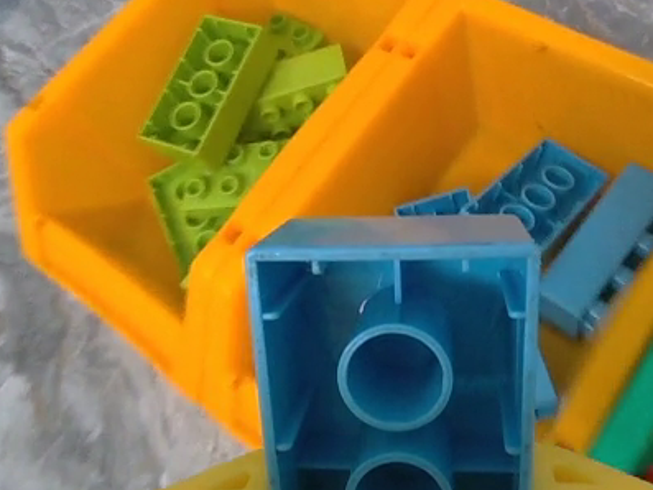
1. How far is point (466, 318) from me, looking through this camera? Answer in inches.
3 in from the camera.
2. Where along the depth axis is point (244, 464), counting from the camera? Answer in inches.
3 in from the camera.
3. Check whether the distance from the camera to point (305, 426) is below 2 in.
No
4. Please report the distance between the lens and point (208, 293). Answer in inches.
Its depth is about 8 in.
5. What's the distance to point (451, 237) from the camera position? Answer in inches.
Somewhere near 3 in.
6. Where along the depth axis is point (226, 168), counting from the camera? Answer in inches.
The camera is 12 in from point (226, 168).
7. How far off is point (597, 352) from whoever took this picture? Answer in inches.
Its depth is about 7 in.
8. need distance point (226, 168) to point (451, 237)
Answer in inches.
Close to 9 in.
